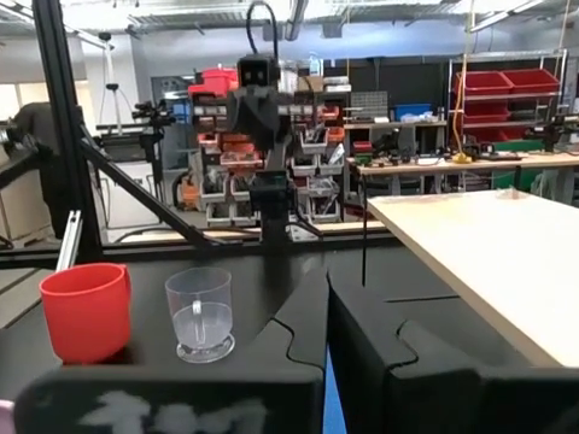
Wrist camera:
Operator: left/right distance from the fingertips to the red mug at pixel (86, 312)
(in cm) No need to be exact. Use signs: + is right.
Robot: -22
Operator: Teleop check — nudging the hand 40 centimeters forward, would it still be short of the red mug at pixel (86, 312)? Reply YES or NO.
Robot: NO
